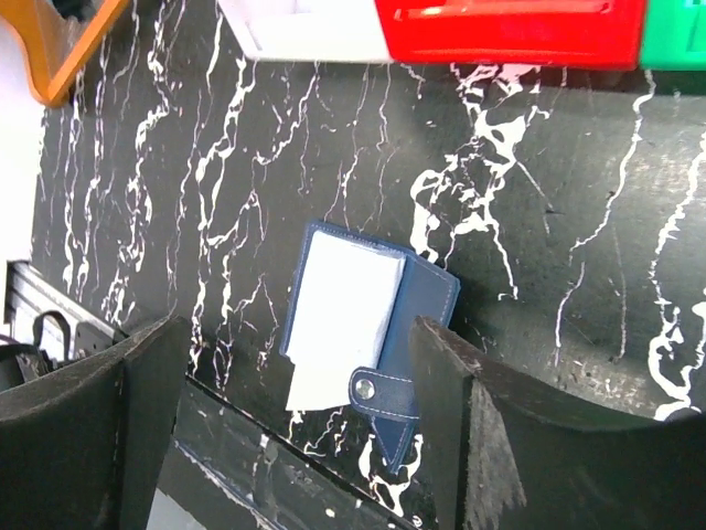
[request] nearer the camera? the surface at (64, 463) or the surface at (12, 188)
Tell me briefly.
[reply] The surface at (64, 463), I think.
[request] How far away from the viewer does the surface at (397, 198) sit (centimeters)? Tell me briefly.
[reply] I'd estimate 30.2cm.
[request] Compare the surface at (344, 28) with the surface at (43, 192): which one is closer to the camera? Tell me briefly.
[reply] The surface at (344, 28), it seems.
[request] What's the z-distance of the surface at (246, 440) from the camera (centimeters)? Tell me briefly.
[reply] That's 38.9cm.
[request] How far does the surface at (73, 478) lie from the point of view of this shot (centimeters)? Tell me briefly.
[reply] I'd say 7.7cm.
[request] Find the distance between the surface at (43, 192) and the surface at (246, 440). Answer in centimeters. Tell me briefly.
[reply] My estimate is 45.6cm.
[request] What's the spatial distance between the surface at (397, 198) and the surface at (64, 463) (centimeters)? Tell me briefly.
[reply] I get 25.1cm.
